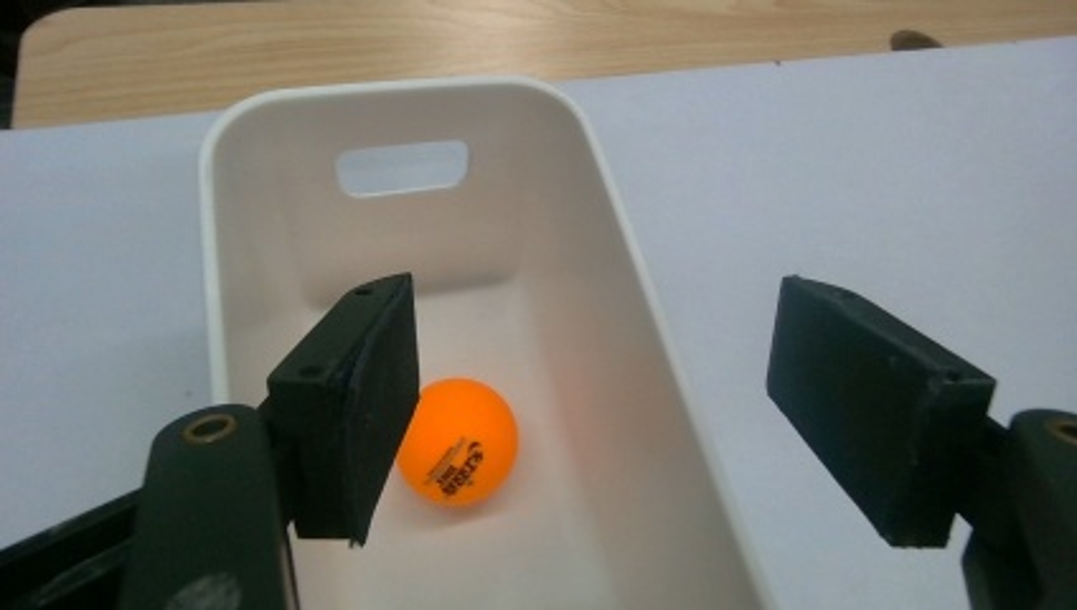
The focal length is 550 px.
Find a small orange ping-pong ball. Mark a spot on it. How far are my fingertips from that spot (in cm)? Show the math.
Where the fingertips would meet: at (587, 315), depth ≈ 11.2 cm
Small orange ping-pong ball: at (458, 448), depth ≈ 16.3 cm
Ahead = object depth - fingertip depth = 16.3 - 11.2 = 5.1 cm
Right of the fingertips ≈ -3.4 cm
Down from the fingertips ≈ 4.0 cm
Straight-line distance = √(ahead² + right² + down²) = √(5.1² + (-3.4)² + 4.0²) = 7.3 cm
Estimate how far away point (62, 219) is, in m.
0.218
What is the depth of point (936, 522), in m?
0.075
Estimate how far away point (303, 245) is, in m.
0.187
